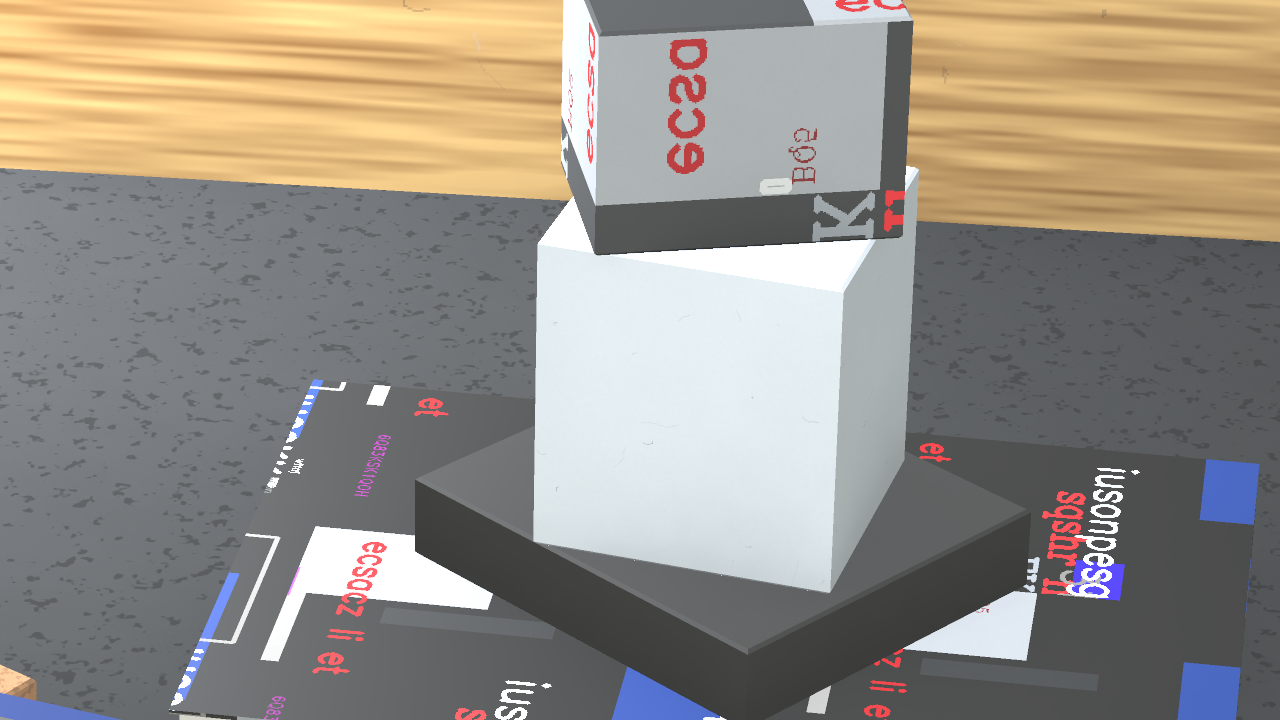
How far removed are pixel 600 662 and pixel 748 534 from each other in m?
0.047

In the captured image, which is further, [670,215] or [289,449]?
[289,449]

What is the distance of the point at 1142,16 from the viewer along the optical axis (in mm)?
1429

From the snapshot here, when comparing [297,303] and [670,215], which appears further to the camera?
[297,303]

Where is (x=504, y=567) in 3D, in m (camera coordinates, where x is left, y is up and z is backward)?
(0.031, -0.048, -1.214)

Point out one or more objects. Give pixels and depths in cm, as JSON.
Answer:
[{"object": "box", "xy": [735, 121], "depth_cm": 114.8}]

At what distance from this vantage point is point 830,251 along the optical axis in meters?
1.163

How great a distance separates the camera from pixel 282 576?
1.227m

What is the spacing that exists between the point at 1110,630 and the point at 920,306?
0.220 meters

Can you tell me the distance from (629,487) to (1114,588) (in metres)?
0.124

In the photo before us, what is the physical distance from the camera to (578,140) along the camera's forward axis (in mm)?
1170

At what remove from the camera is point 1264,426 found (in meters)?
1.360

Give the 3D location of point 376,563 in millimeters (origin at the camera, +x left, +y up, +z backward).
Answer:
(62, -48, -1233)

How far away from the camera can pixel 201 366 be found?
4.518 feet

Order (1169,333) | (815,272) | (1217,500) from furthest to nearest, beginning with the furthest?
1. (1169,333)
2. (1217,500)
3. (815,272)

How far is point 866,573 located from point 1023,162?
28.5 cm

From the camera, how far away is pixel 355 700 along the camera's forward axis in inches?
46.40

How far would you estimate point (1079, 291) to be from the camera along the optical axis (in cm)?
142.7
